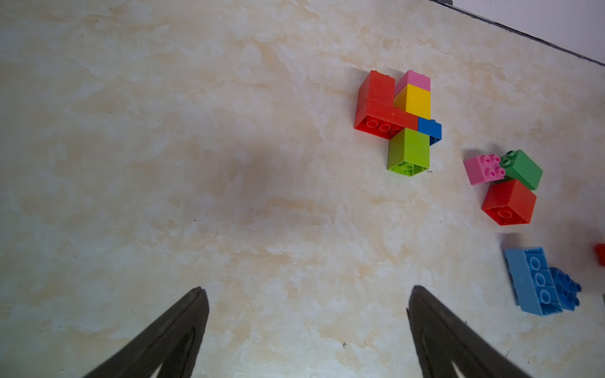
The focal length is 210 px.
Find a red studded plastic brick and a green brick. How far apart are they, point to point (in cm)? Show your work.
Red studded plastic brick: at (509, 202), depth: about 24.4 cm
Green brick: at (408, 145), depth: about 23.2 cm
Offset in the image plane: about 13.7 cm
Depth offset = 24.4 - 23.2 = 1.2 cm
Distance = sqrt(offset in the image plane^2 + depth offset^2) = sqrt(13.7^2 + 1.2^2) = 13.8 cm
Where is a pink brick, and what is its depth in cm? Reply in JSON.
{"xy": [484, 171], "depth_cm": 26.4}
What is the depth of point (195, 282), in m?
0.183
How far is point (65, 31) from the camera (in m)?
0.213
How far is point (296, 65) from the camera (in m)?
0.264
